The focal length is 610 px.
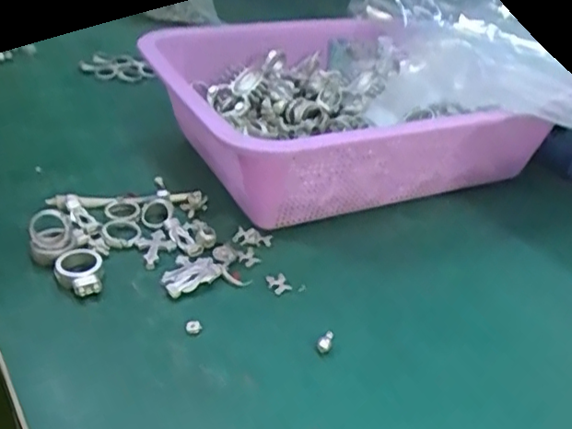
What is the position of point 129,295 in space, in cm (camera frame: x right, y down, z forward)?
(-8.8, 4.6, 34.2)

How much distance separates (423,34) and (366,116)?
3.53 inches

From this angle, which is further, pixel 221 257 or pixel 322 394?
pixel 221 257

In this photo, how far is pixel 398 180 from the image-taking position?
0.427 metres

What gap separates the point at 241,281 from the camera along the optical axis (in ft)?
1.191

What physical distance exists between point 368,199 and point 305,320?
121mm

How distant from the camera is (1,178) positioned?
0.397m

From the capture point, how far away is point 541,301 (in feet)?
1.219

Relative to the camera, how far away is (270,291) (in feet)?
1.170

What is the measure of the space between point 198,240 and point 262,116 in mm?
155

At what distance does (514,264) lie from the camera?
1.315 ft

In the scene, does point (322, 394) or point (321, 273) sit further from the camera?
point (321, 273)

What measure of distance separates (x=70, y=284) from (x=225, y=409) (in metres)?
0.118

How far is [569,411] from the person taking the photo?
30.1cm

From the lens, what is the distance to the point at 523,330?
1.127 ft

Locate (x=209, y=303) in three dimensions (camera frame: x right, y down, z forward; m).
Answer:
(-0.044, 0.051, 0.345)

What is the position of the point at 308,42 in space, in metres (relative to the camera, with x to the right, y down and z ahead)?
(0.020, -0.158, 0.558)

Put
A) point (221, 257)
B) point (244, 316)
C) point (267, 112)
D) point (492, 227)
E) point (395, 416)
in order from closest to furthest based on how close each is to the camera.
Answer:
point (395, 416), point (244, 316), point (221, 257), point (492, 227), point (267, 112)

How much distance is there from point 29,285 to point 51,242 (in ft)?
0.096

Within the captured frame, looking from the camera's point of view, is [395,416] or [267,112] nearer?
[395,416]

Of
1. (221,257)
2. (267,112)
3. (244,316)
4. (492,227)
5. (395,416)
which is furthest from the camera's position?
(267,112)

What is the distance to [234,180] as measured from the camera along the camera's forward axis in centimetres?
39.9

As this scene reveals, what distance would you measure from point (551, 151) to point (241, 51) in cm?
28.3
